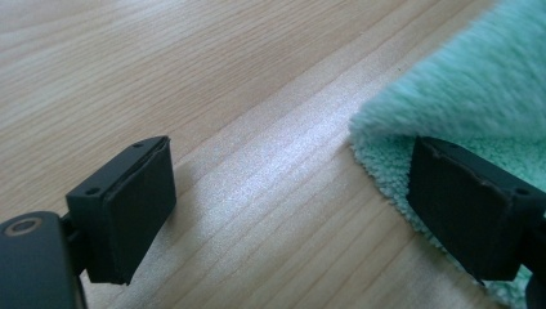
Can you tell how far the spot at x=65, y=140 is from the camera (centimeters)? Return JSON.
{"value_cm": 10.9}

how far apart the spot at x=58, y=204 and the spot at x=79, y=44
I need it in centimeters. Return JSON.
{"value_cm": 7.4}

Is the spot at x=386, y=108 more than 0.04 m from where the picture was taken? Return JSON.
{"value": true}

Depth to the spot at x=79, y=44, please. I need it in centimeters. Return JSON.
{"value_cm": 12.7}

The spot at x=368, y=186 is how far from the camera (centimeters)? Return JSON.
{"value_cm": 10.2}

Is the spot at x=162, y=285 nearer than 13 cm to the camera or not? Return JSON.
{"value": true}

